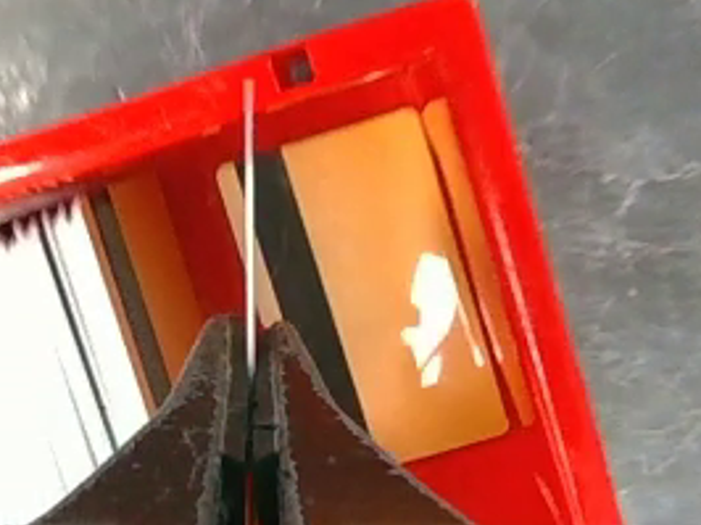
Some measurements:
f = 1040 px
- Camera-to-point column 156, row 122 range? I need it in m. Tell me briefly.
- The depth of point column 156, row 122 is 0.194 m.
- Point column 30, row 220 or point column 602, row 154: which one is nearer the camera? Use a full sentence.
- Comparing point column 30, row 220 and point column 602, row 154, the smaller distance from the camera belongs to point column 30, row 220.
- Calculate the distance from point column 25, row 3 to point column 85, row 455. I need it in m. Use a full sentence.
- distance from point column 25, row 3 to point column 85, row 455 is roughly 0.119 m
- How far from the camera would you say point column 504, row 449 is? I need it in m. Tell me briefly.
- Point column 504, row 449 is at a depth of 0.280 m.
